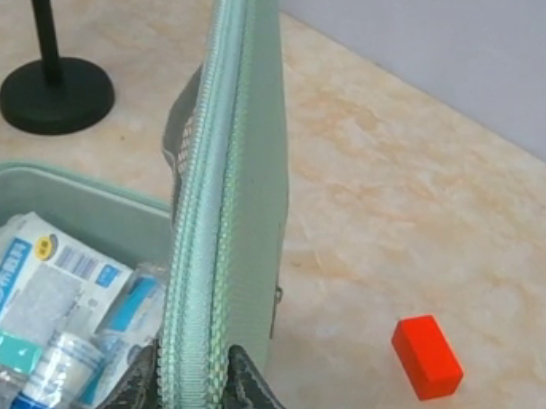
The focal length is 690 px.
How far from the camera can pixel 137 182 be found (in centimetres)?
58.7

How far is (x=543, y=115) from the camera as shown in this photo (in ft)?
2.095

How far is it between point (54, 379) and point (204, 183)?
297mm

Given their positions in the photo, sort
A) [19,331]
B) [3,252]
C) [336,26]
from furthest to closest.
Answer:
[336,26]
[3,252]
[19,331]

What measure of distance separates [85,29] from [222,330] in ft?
2.307

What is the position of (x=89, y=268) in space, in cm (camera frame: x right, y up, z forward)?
(-12.1, -4.2, 44.3)

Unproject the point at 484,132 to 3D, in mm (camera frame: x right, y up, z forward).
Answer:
(198, 66, 677)

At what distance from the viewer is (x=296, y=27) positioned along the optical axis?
0.792m

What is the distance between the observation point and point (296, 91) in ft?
2.309

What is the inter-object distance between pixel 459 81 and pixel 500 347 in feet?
0.955

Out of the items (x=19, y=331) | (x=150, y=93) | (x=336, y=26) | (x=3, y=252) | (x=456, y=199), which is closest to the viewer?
(x=19, y=331)

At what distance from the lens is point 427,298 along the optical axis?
522mm

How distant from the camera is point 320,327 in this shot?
0.493 m

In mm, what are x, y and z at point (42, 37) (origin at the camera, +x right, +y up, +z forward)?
(-207, 149, 613)

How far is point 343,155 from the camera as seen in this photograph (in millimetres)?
635

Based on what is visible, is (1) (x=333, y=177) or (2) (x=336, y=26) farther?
(2) (x=336, y=26)

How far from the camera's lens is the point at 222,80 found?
0.518 ft

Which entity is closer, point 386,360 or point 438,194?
point 386,360

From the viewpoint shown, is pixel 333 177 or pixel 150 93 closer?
pixel 333 177

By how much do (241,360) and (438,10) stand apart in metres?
0.605

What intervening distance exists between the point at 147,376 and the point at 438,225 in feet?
1.605

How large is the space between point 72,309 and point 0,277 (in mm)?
57

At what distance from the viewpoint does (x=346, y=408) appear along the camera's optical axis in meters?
0.447
